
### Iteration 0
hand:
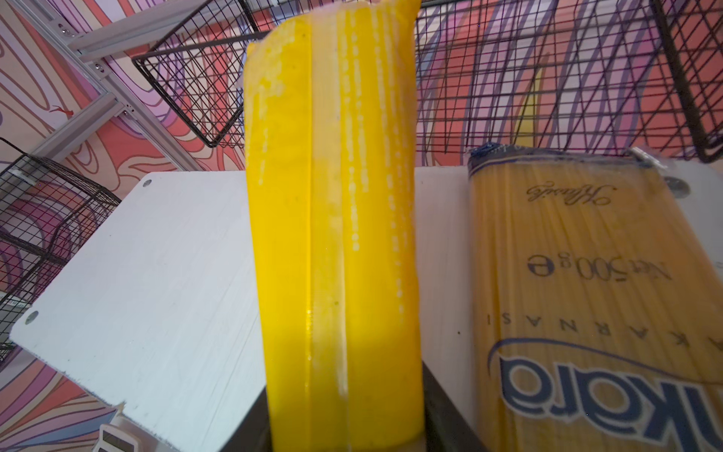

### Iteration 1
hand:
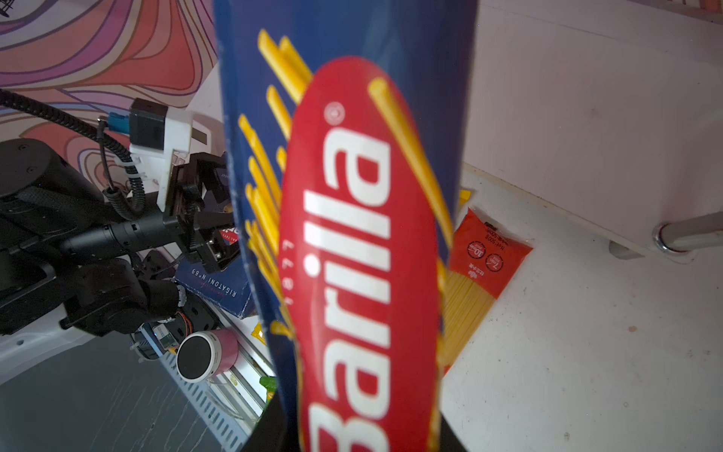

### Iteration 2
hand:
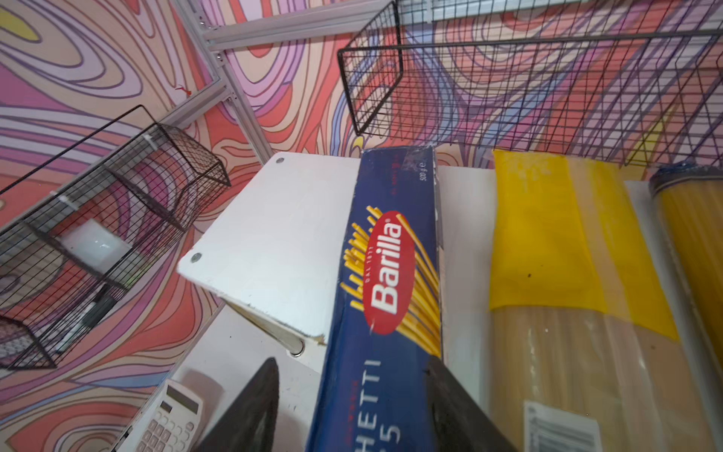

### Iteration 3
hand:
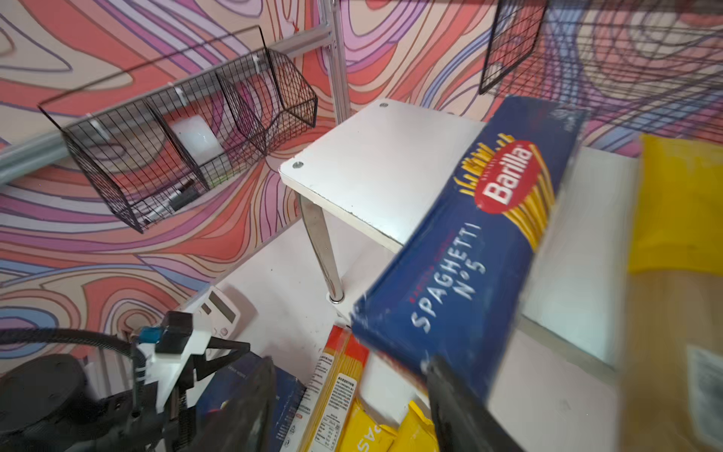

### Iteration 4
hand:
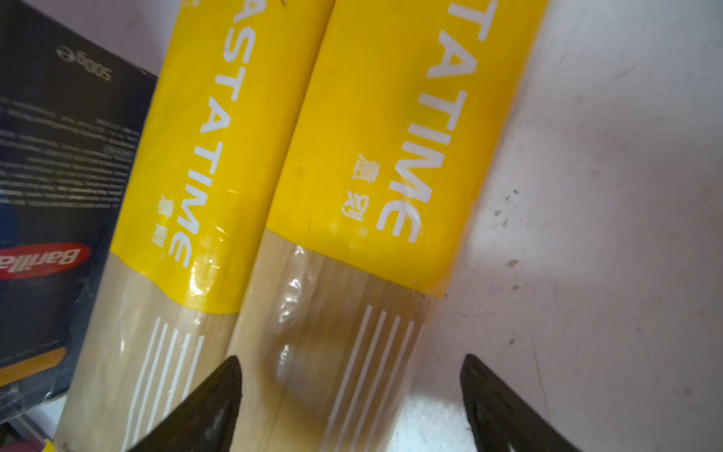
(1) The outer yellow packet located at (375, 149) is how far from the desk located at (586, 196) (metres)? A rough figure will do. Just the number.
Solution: 0.09
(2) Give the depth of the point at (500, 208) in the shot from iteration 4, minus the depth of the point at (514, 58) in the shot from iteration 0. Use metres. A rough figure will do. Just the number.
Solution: -0.17
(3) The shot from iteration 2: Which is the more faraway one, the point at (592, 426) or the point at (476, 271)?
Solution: point at (476, 271)
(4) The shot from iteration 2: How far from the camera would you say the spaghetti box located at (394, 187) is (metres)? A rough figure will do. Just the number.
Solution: 0.21
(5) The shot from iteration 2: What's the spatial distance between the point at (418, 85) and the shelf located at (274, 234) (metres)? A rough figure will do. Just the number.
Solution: 0.33
